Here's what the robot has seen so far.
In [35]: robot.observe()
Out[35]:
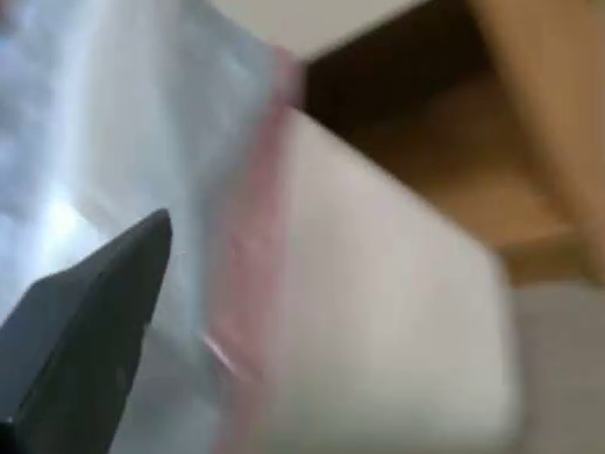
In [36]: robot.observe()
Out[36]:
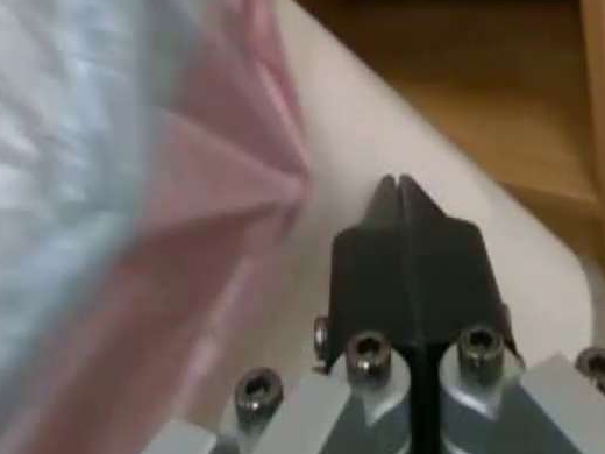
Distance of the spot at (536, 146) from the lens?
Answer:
Roughly 18.6 inches
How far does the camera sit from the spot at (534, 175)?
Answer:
Roughly 18.1 inches
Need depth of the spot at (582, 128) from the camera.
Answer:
Roughly 18.1 inches
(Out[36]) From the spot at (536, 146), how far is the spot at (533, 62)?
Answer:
Roughly 3.5 inches
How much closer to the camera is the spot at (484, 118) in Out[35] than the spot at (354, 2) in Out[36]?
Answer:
4.5 inches
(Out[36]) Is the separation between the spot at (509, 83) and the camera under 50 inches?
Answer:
Yes
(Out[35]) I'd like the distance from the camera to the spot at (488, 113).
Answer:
Roughly 24.1 inches
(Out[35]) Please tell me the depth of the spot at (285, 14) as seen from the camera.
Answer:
Roughly 17.2 inches
